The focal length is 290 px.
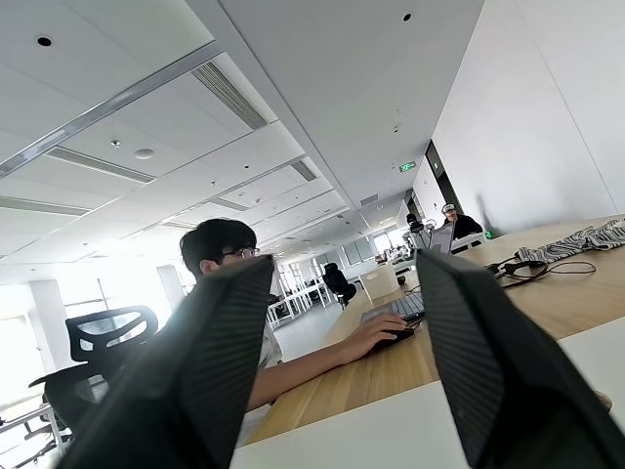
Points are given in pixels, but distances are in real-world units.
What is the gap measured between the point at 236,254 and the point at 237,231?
0.070 m

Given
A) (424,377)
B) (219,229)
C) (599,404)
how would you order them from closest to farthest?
(599,404)
(424,377)
(219,229)

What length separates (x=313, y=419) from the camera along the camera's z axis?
0.454 meters

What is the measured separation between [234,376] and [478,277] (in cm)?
6.3

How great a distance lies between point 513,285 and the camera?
0.723 m

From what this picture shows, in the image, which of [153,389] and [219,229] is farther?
[219,229]

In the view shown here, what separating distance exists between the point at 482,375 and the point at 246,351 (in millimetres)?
57

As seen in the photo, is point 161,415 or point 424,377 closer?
point 161,415

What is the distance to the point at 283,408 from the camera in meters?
0.541

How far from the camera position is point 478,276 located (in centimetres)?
6.9

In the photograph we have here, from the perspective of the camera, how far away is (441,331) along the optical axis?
0.265 feet

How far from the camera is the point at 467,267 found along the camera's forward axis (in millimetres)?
72

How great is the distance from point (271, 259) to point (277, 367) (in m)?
0.610

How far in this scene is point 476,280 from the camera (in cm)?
6.7

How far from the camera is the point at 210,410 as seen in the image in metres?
0.063

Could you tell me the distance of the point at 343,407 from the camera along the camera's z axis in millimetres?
453

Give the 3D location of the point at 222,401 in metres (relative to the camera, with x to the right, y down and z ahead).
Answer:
(-0.024, 0.035, 0.068)

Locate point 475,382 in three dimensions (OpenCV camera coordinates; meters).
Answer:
(0.033, 0.029, 0.065)

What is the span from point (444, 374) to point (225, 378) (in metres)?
0.058

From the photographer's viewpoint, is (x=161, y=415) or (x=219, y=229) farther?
(x=219, y=229)

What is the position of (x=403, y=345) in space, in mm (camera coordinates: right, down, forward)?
(166, 201, 619)

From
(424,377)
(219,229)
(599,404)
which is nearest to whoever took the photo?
(599,404)

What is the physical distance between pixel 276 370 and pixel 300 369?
51 mm
